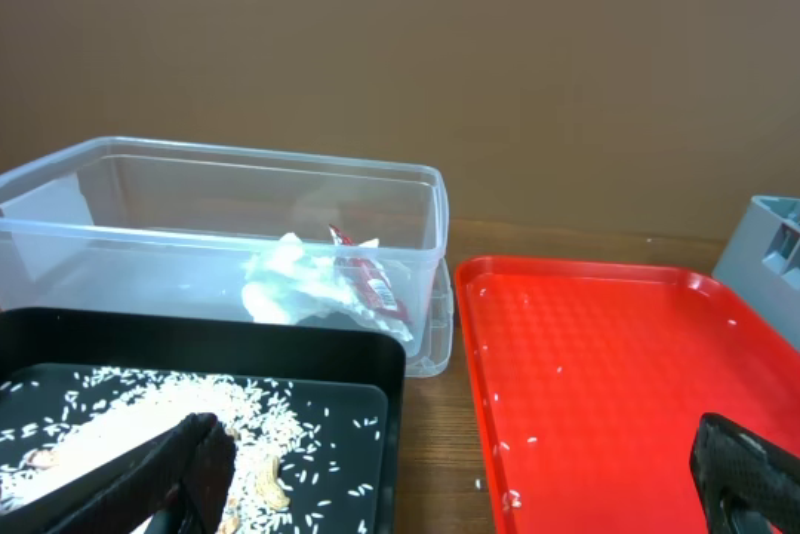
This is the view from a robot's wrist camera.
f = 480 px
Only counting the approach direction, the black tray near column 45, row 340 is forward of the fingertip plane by 19 centimetres.
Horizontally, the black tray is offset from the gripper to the left.
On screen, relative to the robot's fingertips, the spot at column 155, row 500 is lower.
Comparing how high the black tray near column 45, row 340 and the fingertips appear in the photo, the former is higher.
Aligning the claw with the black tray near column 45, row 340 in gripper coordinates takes 28 centimetres left and 11 centimetres down.
